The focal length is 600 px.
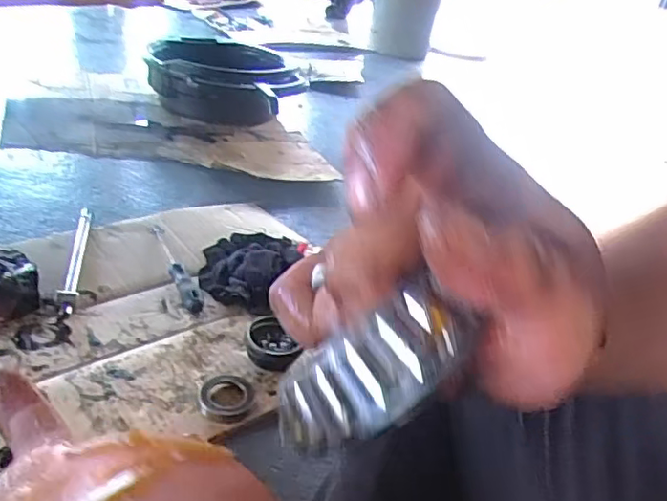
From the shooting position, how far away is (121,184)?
1120 millimetres

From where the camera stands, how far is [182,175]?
46.42 inches

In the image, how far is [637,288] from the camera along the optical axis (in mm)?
270

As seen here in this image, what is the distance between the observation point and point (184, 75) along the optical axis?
53.59 inches

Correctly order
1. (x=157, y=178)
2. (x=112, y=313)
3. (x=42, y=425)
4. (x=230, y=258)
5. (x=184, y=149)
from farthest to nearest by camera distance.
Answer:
(x=184, y=149)
(x=157, y=178)
(x=230, y=258)
(x=112, y=313)
(x=42, y=425)

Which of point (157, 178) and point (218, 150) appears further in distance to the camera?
point (218, 150)

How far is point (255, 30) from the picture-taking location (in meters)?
2.582

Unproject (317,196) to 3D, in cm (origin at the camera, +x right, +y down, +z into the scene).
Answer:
(-3.1, -10.5, 116.8)

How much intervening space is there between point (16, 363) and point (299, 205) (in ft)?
1.928

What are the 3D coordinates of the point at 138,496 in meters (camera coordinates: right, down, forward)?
(-0.034, 0.043, 0.104)

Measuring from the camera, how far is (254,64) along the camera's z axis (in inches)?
66.34

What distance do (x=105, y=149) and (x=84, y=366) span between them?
669 mm

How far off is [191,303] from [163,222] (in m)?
0.219

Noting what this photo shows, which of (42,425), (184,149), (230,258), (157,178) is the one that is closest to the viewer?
(42,425)

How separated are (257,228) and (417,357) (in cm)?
87.7

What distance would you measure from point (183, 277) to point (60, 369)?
0.205m

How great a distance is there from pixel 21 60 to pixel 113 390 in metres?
1.180

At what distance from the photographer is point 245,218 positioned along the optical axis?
103.4 centimetres

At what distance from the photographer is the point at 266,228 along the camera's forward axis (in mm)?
1008

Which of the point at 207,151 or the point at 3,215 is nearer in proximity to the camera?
the point at 3,215

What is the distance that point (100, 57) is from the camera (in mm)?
1930

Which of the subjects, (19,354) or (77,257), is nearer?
(19,354)

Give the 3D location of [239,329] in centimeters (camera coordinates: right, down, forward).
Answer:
(-12.3, 10.3, 78.2)
